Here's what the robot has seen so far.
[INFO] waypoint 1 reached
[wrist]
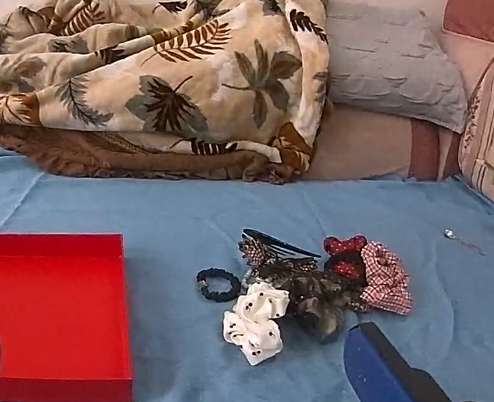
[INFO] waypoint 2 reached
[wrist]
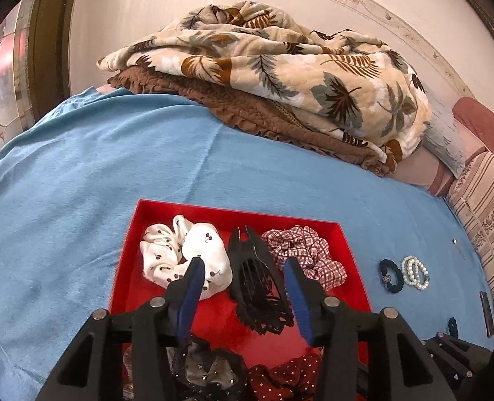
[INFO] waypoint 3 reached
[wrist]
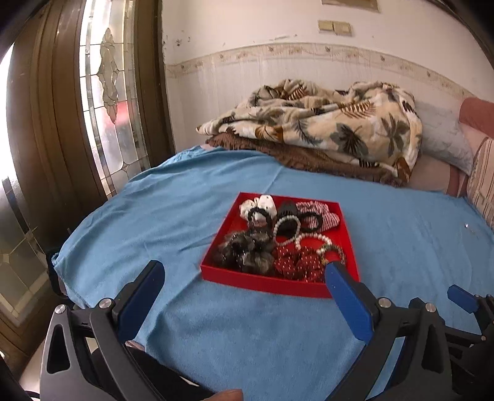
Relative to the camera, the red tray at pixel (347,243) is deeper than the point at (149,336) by 115 millimetres.
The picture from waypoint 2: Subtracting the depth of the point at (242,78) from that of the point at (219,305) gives -200 millimetres.
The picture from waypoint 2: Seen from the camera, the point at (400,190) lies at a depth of 473 millimetres.
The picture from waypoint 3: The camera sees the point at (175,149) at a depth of 1200 millimetres.
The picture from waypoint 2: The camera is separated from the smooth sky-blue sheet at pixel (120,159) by 270 millimetres.
